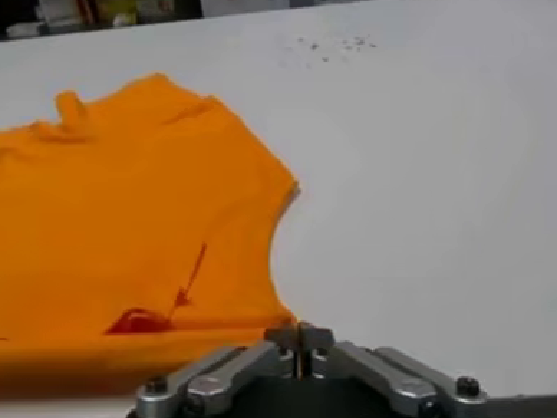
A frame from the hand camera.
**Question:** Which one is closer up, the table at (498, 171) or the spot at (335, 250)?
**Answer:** The spot at (335, 250).

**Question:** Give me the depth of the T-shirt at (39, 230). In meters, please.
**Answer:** Approximately 0.349 m.

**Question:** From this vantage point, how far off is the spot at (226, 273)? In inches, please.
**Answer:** Approximately 11.7 in.

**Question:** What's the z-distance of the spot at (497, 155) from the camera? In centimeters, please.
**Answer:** Approximately 36.9 cm.

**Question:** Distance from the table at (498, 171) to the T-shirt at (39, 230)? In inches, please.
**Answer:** Approximately 13.5 in.

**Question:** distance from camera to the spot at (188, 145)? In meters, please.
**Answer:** Approximately 0.417 m.

